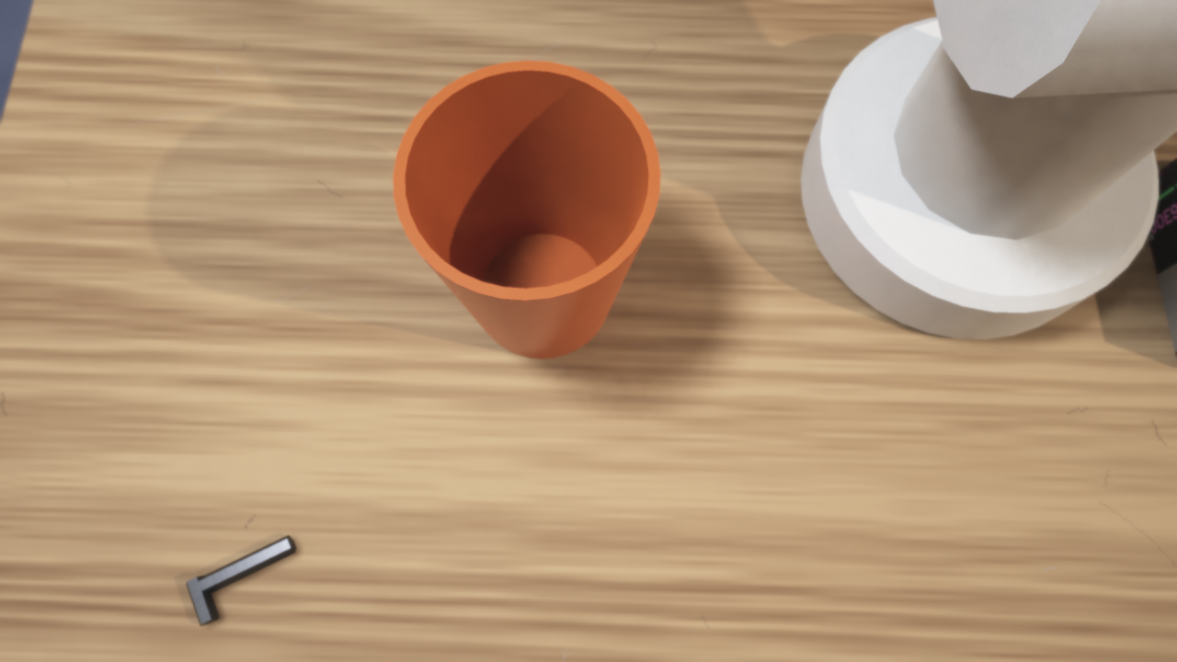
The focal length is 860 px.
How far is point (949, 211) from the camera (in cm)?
26.5
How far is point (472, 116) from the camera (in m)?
0.236
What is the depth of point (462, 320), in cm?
29.6
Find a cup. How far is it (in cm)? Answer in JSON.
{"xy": [529, 199], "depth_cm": 28.1}
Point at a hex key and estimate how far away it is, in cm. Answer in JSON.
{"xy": [233, 575], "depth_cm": 26.4}
